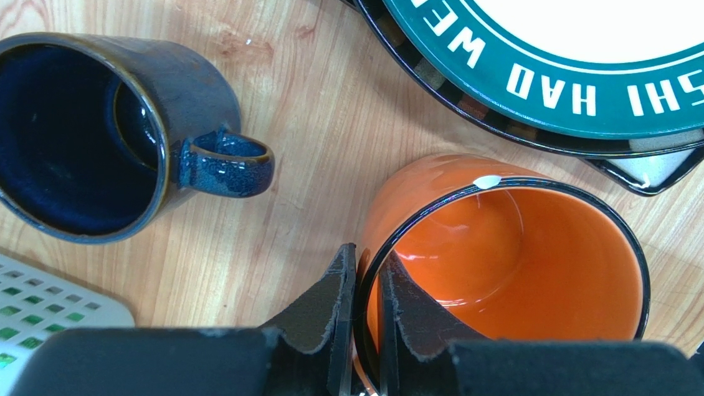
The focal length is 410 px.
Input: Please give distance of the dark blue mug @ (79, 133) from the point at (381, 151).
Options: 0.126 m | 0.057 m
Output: 0.126 m
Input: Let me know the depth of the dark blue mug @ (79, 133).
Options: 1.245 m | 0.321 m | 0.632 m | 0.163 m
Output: 0.163 m
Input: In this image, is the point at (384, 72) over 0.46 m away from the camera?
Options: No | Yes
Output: No
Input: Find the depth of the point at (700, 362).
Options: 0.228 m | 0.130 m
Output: 0.228 m
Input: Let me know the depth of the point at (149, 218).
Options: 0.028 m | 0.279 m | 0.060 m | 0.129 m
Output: 0.129 m
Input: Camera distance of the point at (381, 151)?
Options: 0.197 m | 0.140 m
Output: 0.197 m
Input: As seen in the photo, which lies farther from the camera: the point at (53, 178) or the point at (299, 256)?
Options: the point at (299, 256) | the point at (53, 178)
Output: the point at (299, 256)
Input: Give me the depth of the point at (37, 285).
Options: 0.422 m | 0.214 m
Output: 0.214 m
